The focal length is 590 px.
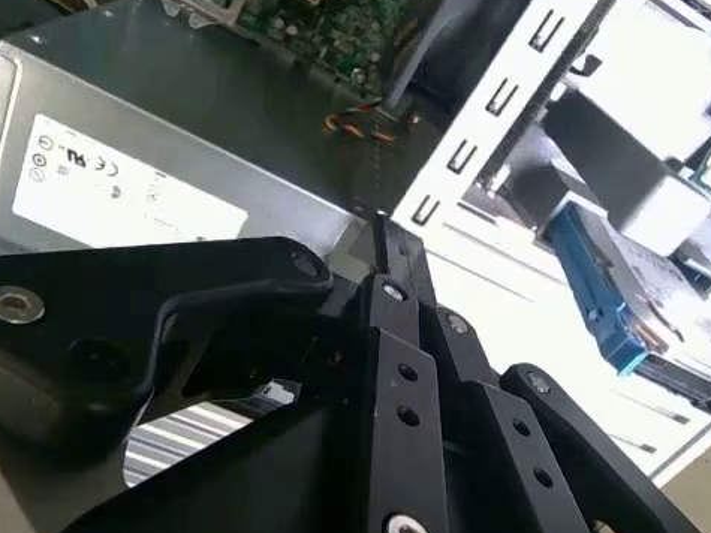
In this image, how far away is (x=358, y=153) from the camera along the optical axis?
0.887ft

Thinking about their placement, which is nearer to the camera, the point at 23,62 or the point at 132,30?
the point at 23,62

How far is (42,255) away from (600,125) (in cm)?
28.4

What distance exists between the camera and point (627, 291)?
0.944 feet

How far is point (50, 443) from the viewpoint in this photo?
2.64 inches

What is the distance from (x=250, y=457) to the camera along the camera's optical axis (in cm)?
7.3

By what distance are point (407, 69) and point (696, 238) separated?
0.29m

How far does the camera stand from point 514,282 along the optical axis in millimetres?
418

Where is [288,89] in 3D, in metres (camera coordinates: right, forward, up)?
(-0.033, 0.296, 0.089)

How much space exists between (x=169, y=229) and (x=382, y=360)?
0.16 metres

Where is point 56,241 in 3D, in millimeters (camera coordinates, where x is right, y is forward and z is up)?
(-115, 229, 9)

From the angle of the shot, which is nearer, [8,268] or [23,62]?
[8,268]

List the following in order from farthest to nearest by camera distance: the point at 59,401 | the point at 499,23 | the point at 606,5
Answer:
the point at 606,5 → the point at 499,23 → the point at 59,401

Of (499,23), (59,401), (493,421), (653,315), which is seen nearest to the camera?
(59,401)

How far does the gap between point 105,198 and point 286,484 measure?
6.94 inches

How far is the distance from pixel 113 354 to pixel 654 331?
25.5cm

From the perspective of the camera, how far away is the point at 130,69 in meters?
0.22

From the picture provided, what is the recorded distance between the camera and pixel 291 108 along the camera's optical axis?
0.28 meters

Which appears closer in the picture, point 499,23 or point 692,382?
point 499,23

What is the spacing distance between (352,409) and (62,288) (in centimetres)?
4.2

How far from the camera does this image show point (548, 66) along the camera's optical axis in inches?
6.87

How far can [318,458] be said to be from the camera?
0.255 ft

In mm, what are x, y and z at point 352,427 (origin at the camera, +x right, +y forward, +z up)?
(0, 80, -22)
